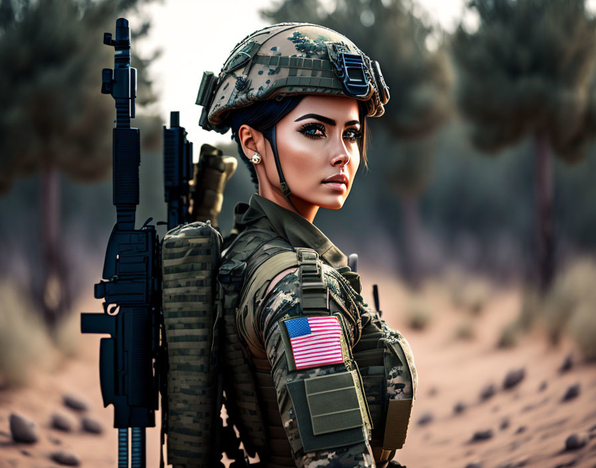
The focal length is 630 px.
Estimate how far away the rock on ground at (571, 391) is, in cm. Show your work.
Edge pixels: (561, 398), (580, 387)
Real span ≈ 28.1 cm
Span in pixels = √((580 − 561)² + (398 − 387)²) = 22 px
Distance from the camera = focal length × real span ÷ span in pixels = 630 × 28.1 ÷ 22 = 804.7 cm
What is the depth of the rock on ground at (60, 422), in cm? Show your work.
Edge pixels: (50, 419), (74, 427)
Real span ≈ 31.9 cm
Span in pixels = √((74 − 50)² + (427 − 419)²) = 25 px
Distance from the camera = focal length × real span ÷ span in pixels = 630 × 31.9 ÷ 25 = 803.9 cm
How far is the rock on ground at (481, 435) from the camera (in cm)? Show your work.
Edge pixels: (471, 437), (493, 434)
Real span ≈ 29.6 cm
Span in pixels = √((493 − 471)² + (437 − 434)²) = 22 px
Distance from the camera = focal length × real span ÷ span in pixels = 630 × 29.6 ÷ 22 = 847.6 cm
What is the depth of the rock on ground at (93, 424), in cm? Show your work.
Edge pixels: (80, 422), (103, 428)
Real span ≈ 29.6 cm
Span in pixels = √((103 − 80)² + (428 − 422)²) = 24 px
Distance from the camera = focal length × real span ÷ span in pixels = 630 × 29.6 ÷ 24 = 777.0 cm
